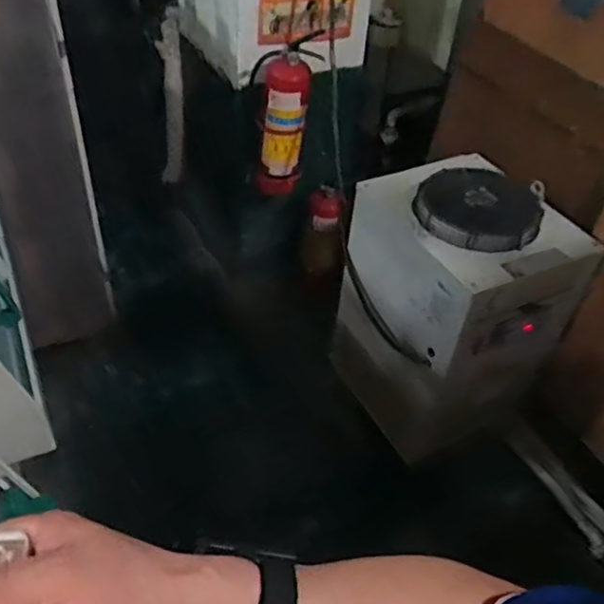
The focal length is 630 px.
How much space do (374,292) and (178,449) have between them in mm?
1058

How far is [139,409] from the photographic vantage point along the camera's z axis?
85.72 inches

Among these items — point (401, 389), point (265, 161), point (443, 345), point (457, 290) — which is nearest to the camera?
point (457, 290)

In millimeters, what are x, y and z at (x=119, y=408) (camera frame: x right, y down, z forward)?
(-626, 366, 2116)

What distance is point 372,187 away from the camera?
160.3 centimetres

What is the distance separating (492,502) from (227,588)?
5.357ft

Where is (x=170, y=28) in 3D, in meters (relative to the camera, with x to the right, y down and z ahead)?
(-0.485, -1.001, 2.369)

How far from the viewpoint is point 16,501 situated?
768 millimetres

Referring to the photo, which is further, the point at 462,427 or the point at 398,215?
the point at 462,427

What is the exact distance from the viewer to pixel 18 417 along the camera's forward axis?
0.965 meters

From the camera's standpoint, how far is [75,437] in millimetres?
1905

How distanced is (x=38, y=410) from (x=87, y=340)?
3.380 ft

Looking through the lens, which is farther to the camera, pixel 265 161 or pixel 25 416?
pixel 265 161

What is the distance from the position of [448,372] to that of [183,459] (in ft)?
3.680

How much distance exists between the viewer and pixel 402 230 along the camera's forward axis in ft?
5.153

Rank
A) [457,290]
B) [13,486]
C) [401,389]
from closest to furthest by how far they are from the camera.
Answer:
[13,486], [457,290], [401,389]

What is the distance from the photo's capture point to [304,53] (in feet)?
6.040

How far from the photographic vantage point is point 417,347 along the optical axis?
1.653 meters

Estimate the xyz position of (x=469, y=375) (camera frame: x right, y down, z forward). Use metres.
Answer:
(0.449, 0.200, 1.717)

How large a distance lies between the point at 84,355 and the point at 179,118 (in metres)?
1.137

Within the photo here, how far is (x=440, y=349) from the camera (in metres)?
1.617

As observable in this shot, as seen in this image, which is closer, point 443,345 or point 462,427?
point 443,345

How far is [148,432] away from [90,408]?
10.78 inches
